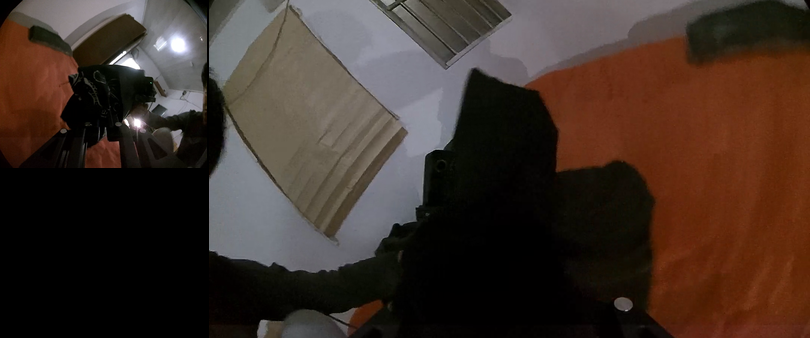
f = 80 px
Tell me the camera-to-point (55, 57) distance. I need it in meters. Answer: 0.468 metres
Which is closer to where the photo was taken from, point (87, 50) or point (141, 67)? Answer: point (87, 50)
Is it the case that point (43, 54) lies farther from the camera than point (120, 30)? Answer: no
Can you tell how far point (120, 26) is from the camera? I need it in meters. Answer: 1.031 metres
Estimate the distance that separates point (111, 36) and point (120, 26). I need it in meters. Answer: 0.276 metres
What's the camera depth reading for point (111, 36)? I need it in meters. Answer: 1.084 metres
